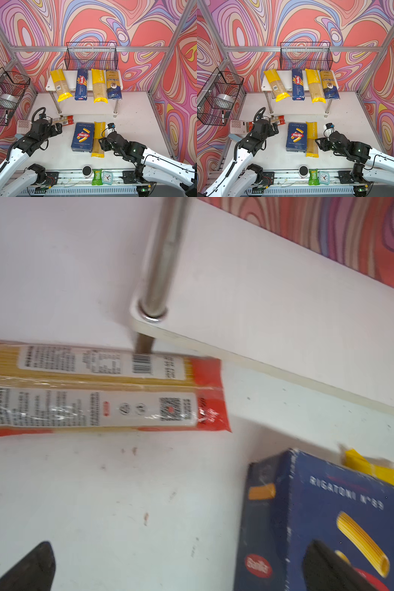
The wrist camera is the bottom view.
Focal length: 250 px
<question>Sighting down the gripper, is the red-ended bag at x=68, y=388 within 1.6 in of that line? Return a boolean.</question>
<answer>false</answer>
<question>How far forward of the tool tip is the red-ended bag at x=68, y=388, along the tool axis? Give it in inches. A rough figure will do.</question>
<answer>6</answer>
